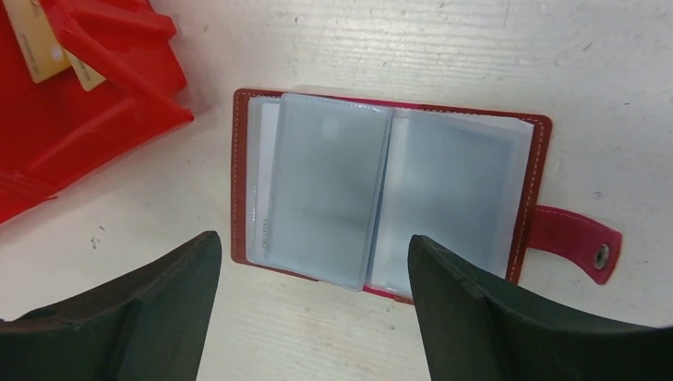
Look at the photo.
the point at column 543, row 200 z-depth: 19.0 cm
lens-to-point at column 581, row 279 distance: 19.3 cm
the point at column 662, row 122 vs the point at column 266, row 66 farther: The point at column 266, row 66
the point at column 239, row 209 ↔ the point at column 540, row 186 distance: 16.1 cm
